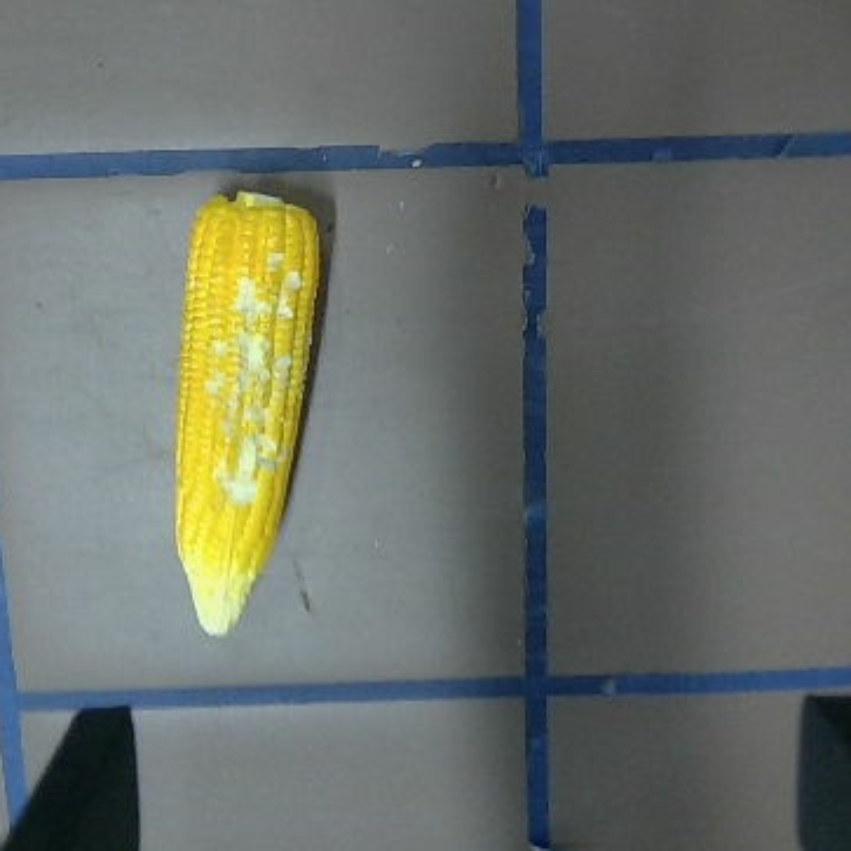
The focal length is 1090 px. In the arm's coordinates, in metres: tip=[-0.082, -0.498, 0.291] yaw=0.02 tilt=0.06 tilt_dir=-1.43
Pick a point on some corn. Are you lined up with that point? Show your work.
Corn: at (256, 249)
Going straight down, the gripper lands at: (403, 350)
Error right in the picture ≈ -0.055 m
Error up in the picture ≈ 0.048 m
Picture right, in the arm's axes = (cos(yaw), sin(yaw)) = (cos(0.02), sin(0.02)) = (1.000, 0.020)
Picture up, in the arm's axes = (-sin(yaw), cos(yaw)) = (-0.020, 1.000)
Move = error right · picture right + error up · picture up = -0.055 · (1.000, 0.020) + 0.048 · (-0.020, 1.000) = (-0.056, 0.047) m
Target = tip + move = (-0.082, -0.498) + (-0.056, 0.047) = (-0.138, -0.451) m
Length of the move = √((-0.056)² + 0.047²) = 0.073 m
Lined up (within 0.02 m)? 0.073 ≥ 0.02, so no
